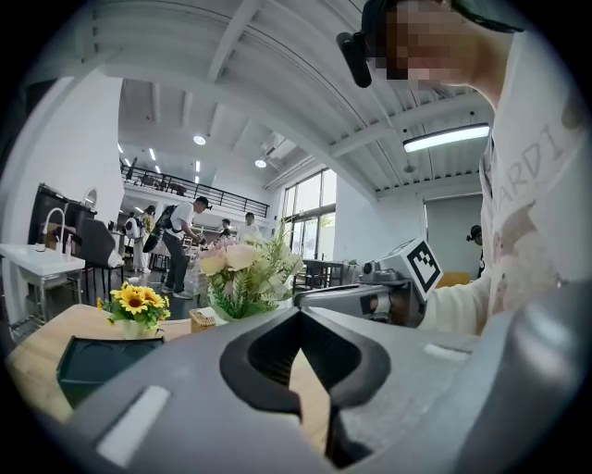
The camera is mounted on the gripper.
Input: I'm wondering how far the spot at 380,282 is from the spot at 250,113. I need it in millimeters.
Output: 2029 mm
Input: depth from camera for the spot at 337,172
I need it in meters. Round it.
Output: 2.37 m
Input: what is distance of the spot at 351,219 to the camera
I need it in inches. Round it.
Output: 149 in
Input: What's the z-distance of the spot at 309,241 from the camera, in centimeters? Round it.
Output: 538 cm
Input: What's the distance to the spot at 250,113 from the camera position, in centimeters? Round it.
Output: 129 cm
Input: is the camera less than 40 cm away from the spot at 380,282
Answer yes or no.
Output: yes
